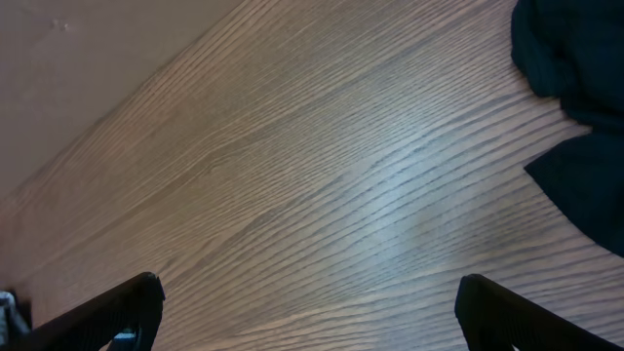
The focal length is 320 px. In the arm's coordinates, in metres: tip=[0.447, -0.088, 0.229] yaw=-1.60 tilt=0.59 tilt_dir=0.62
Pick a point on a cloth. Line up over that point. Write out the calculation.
Cloth: at (566, 30)
Where the gripper would land: (401, 216)
Error right in the picture ≈ 0.129 m
Error up in the picture ≈ 0.151 m
Picture right, in the arm's axes = (cos(yaw), sin(yaw)) = (cos(-1.60), sin(-1.60)) = (-0.029, -1.000)
Picture up, in the arm's axes = (-sin(yaw), cos(yaw)) = (1.000, -0.029)
Move = error right × picture right + error up × picture up = 0.129 × (-0.029, -1.000) + 0.151 × (1.000, -0.029) = (0.147, -0.133) m
Goal = tip + move = (0.447, -0.088) + (0.147, -0.133) = (0.594, -0.221) m
Length of the move = √(0.147² + (-0.133)²) = 0.198 m
Lined up before the move (within 0.02 m)? 0.198 ≥ 0.02, so no
